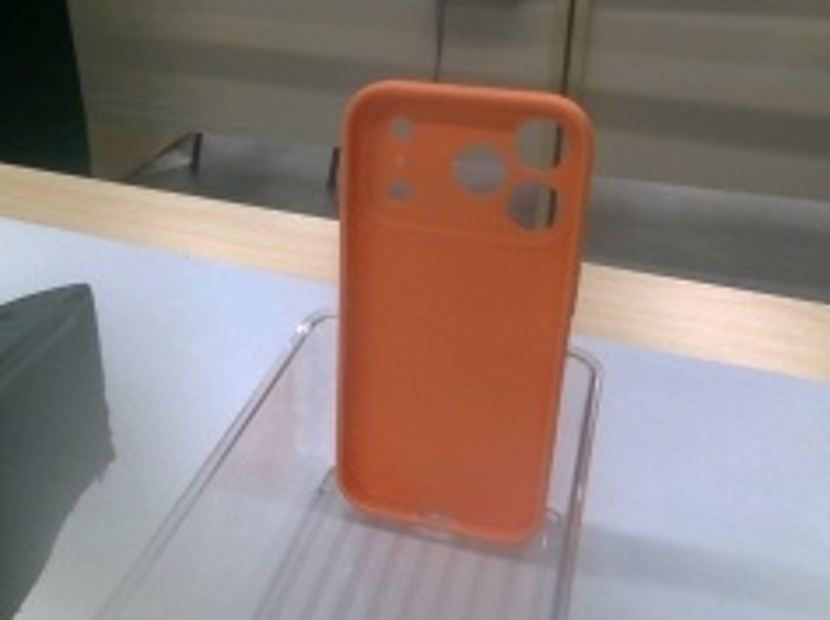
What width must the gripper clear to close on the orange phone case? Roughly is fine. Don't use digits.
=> Eight centimetres.
